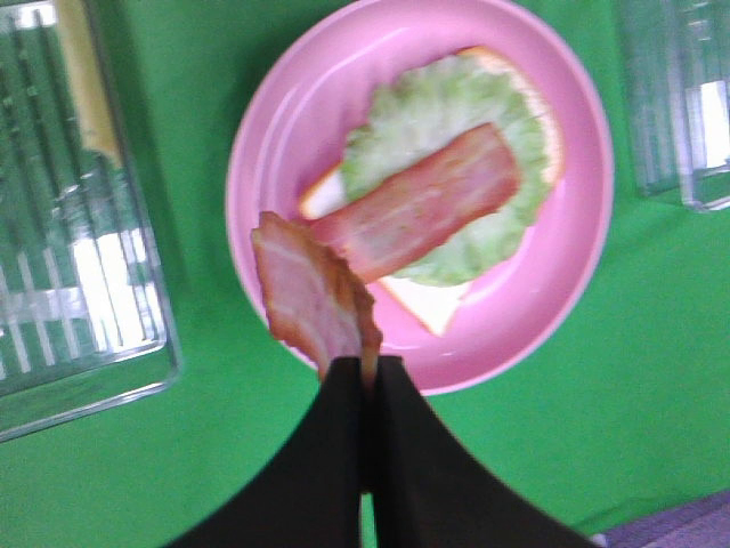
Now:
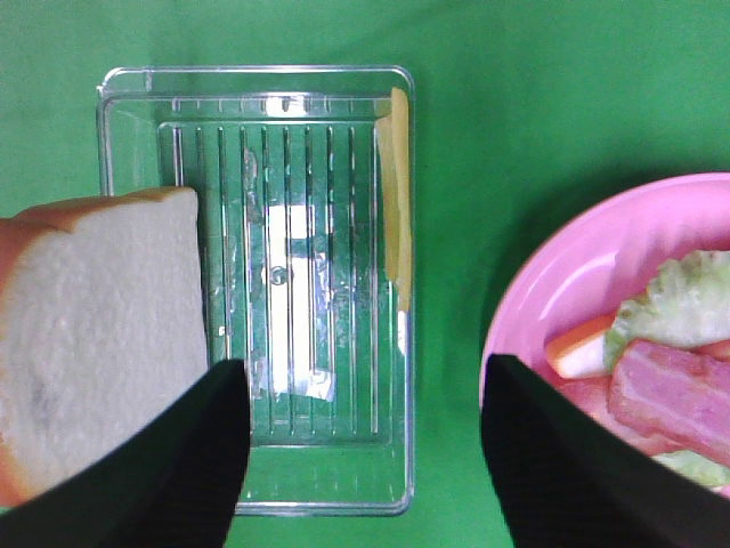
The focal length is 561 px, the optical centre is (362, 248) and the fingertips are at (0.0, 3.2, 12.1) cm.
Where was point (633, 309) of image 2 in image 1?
[358, 138]
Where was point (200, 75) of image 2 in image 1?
out of view
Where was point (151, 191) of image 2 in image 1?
out of view
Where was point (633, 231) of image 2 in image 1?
[350, 57]
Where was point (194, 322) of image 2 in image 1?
out of view
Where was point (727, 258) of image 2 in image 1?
[427, 72]
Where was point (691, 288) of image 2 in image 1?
[404, 106]
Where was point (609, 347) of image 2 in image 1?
[346, 178]
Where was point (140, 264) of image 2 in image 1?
out of view
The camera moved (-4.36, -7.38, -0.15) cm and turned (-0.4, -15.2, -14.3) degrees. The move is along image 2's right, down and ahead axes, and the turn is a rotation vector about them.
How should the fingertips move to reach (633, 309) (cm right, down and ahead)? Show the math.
Match in image 1: (358, 138)
Lens distortion: small
Without the rotation = (358, 138) rotated by (0.4, 15.2, 14.3) degrees = (538, 151)
Disparity in y = 151 - 309 = -158 px
Pixels from centre = 151 - 248 = -97 px
Depth = (focal length * move down - pixels from centre * move ahead) / disparity = (561 * (-7.38) - (-97) * (-0.15)) / (-158) = (-4140.18 - 14.55) / (-158) = -4154.73 / (-158) = 26.3 cm
Right of the camera ~ 12.5 cm
Down from the camera ~ 2.8 cm
From the fingertips = (right, down, depth) - fingertips = (12.5, 2.8, 26.3) - (0.0, 3.2, 12.1) = (12.5, -0.4, 14.2) cm
Between the fingers? no
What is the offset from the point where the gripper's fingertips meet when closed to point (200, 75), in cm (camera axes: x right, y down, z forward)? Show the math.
Match in image 1: out of view, so can't triangulate
Depth by eye ~ 24.6 cm
Right of the camera = (x - centre x) * depth / focal length = (200 - 362) * 24.6 / 561 = -7.1 cm
Down from the camera = (y - centre y) * depth / focal length = (75 - 248) * 24.6 / 561 = -7.6 cm
From the fingertips = (right, down, depth) - fingertips = (-7.1, -7.6, 24.6) - (0.0, 3.2, 12.1) = (-7.1, -10.8, 12.5) cm
Between the fingers? no
